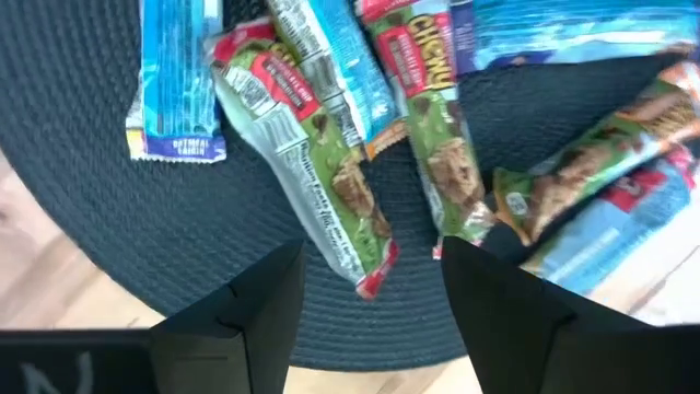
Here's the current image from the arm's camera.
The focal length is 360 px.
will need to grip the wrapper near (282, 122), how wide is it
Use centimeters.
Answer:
Something like 3.3 centimeters.
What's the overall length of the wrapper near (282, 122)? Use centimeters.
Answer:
About 12.1 centimeters.
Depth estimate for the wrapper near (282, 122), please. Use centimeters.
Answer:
14.5 centimeters.
